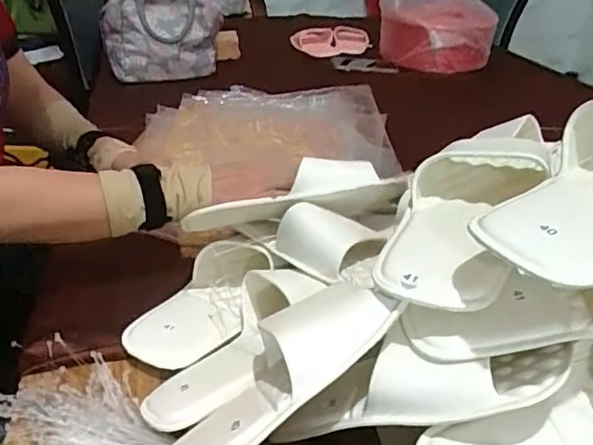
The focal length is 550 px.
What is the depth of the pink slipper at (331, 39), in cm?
158.8
